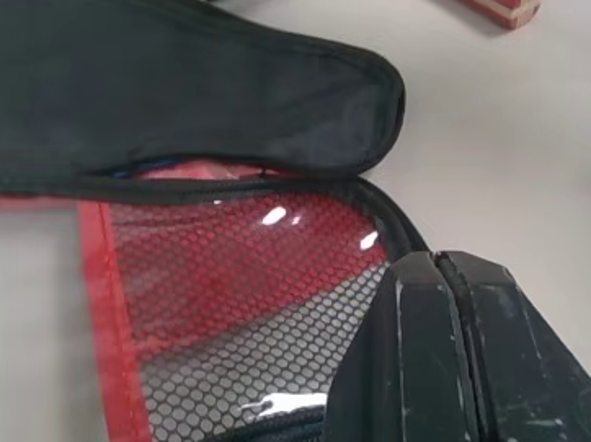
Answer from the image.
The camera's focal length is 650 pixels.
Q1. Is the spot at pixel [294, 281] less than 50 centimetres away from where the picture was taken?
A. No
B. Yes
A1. B

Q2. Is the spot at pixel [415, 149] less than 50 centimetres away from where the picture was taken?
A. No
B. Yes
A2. B

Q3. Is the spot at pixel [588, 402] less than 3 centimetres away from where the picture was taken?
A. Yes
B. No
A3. B

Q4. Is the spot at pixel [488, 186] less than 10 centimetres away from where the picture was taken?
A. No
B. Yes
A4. A

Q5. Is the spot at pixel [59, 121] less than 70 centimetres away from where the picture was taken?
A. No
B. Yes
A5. B

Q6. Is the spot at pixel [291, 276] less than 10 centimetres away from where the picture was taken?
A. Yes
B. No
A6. B

